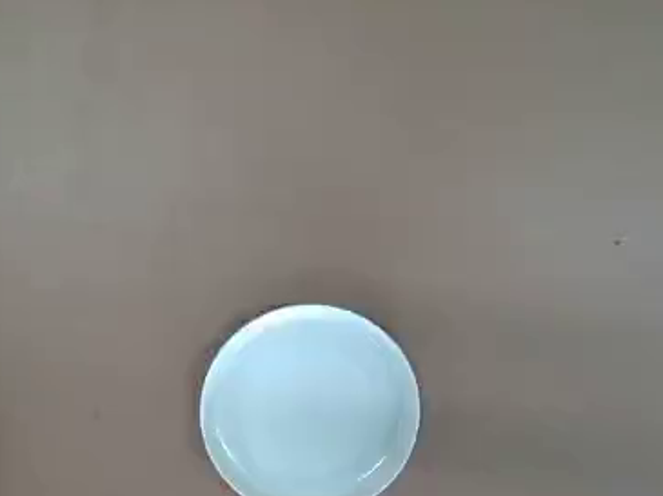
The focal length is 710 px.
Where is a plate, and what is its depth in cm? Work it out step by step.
Position in the image: (309, 413)
Opposite edges: (200, 411), (420, 411)
Size in pixels = 420 - 200 = 220 px
Actual size ≈ 18.5 cm
Depth = focal length × actual size / size in pixels = 710 × 18.5 / 220 = 59.7 cm
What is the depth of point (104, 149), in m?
0.58
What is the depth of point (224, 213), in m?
0.59
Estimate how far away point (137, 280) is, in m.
0.60
